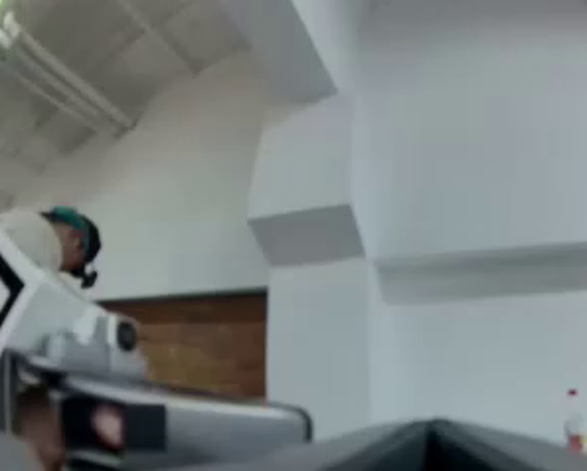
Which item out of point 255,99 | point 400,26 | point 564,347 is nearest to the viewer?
point 564,347

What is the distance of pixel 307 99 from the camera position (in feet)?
4.11

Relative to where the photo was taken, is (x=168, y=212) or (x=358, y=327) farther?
(x=168, y=212)

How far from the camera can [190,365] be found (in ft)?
5.27

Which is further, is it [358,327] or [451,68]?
[451,68]

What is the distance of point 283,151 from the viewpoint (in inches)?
47.24

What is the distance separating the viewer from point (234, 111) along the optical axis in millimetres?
1858

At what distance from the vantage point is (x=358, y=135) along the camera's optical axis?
1118mm

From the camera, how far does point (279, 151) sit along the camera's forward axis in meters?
1.21

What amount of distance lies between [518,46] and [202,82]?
205.6 centimetres

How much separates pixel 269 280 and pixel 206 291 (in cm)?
42.1

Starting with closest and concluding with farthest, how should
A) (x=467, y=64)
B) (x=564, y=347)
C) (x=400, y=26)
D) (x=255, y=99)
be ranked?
(x=564, y=347), (x=467, y=64), (x=400, y=26), (x=255, y=99)

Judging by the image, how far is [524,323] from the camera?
791 millimetres

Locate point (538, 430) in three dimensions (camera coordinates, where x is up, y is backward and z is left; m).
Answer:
(-0.680, -0.643, -0.779)

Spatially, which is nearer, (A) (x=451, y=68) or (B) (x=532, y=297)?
(B) (x=532, y=297)

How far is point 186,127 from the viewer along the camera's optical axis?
209.1 centimetres

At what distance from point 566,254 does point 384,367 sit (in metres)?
0.81

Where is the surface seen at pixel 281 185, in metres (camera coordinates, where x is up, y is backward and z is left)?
(0.180, -1.138, 0.045)

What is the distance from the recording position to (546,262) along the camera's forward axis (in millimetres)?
808

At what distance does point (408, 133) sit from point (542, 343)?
0.97m

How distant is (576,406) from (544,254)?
585 millimetres

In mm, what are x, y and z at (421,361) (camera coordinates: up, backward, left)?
(-463, -961, -443)

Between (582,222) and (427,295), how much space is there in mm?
626
